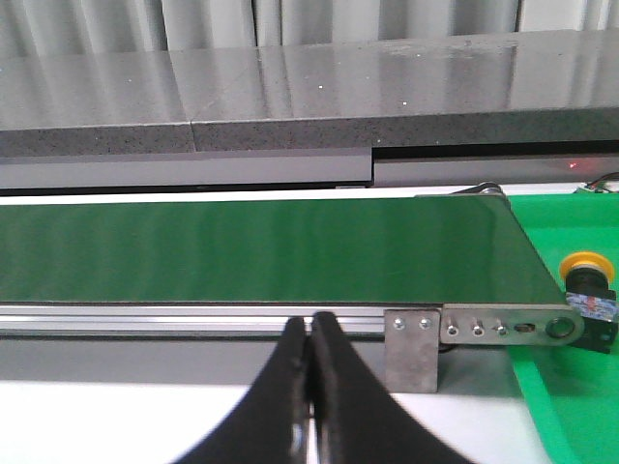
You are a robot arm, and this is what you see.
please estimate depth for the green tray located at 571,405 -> around 30.0cm
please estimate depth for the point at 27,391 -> around 34.2cm
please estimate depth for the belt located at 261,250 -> around 35.6cm
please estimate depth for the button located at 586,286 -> around 35.6cm
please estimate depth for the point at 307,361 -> around 9.0cm
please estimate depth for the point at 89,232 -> around 39.8cm
